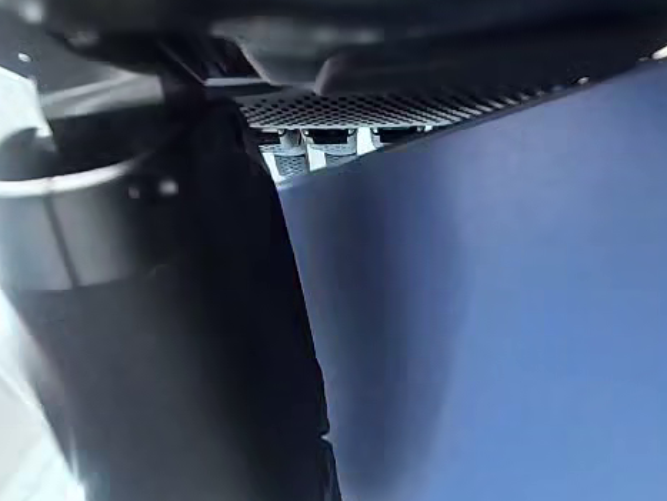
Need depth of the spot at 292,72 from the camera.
6.1 centimeters
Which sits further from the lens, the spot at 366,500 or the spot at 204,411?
the spot at 366,500
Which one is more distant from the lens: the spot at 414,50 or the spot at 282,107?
the spot at 282,107
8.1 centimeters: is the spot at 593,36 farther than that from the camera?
no
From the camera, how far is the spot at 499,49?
6.0 centimeters
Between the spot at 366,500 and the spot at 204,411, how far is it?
7.6 centimeters
